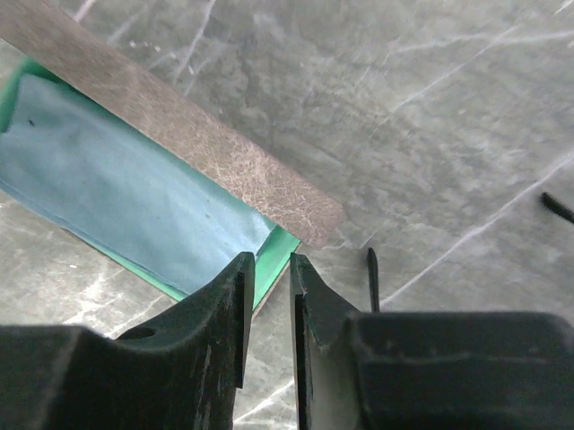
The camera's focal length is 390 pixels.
Work out how far the spot at column 186, row 214 is from the spot at column 391, row 243. I need it in m.
0.107 meters.
In this picture, how far from the camera is the spot at column 186, row 214 (m)?
0.198 meters.
I'd like the distance from the camera to the spot at column 398, row 100. I need it in m.
0.203 meters.
I'd like the distance from the camera to the spot at column 144, row 62. I need it in m.
0.201 meters.
